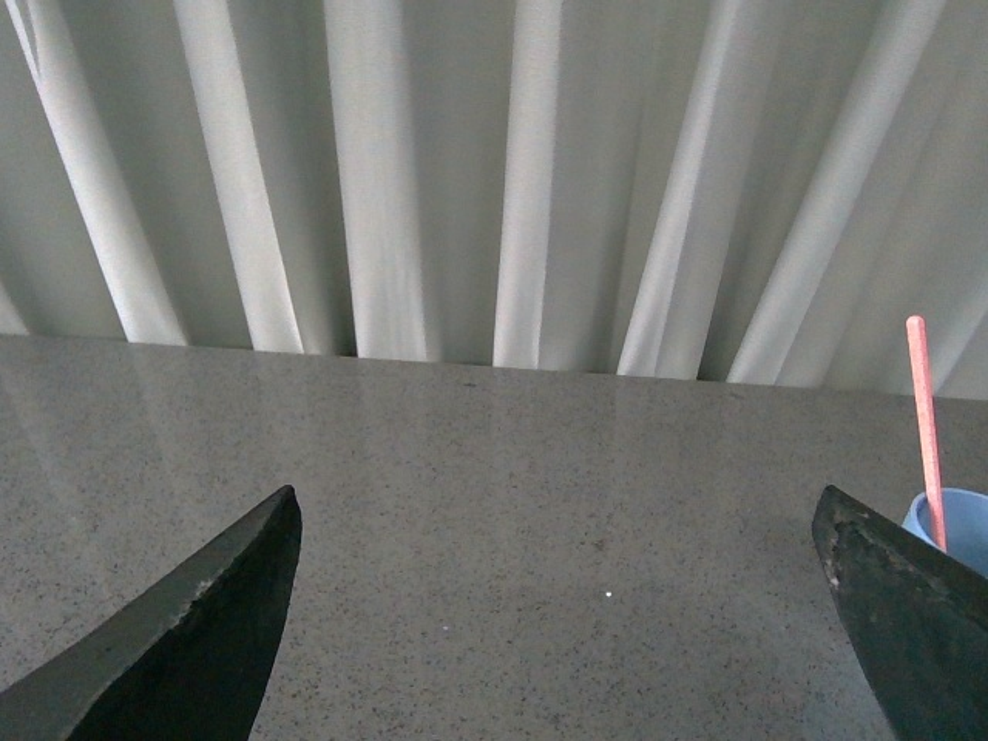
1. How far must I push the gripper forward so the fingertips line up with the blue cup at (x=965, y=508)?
About 8.1 inches
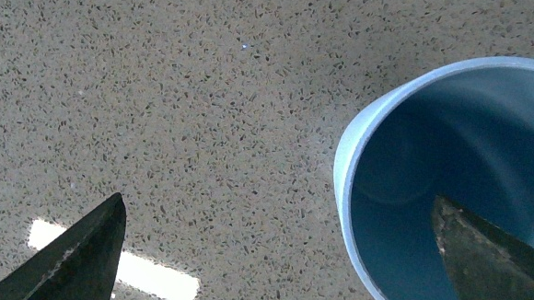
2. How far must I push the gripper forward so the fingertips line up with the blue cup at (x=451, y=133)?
About 3.2 inches
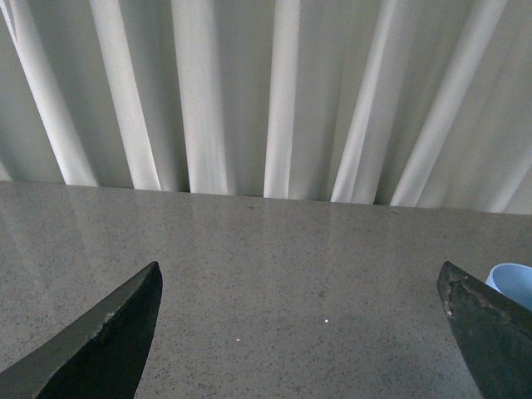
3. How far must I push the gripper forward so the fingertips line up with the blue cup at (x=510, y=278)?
About 7.9 inches
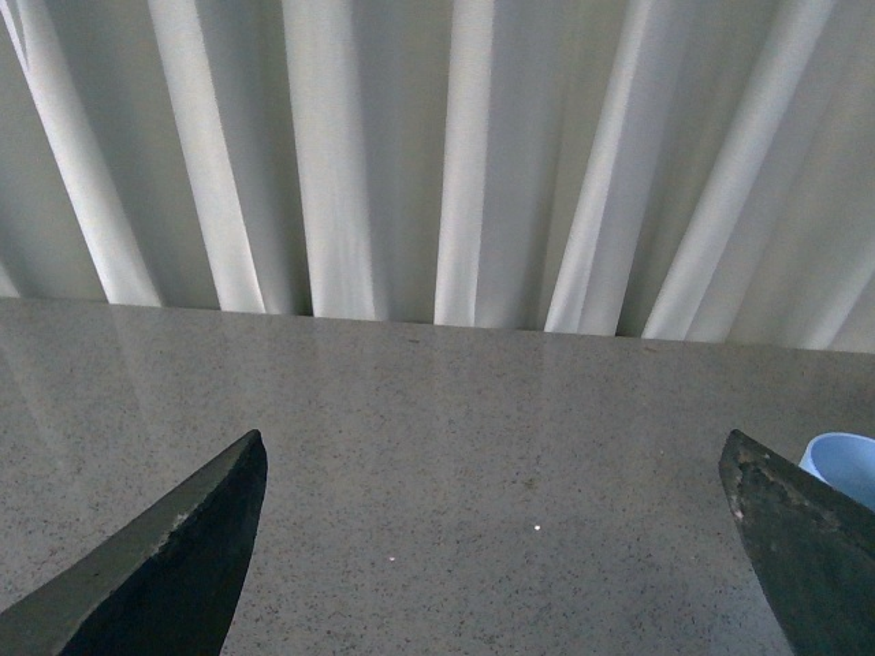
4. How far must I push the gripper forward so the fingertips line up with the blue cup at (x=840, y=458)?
About 7.9 inches
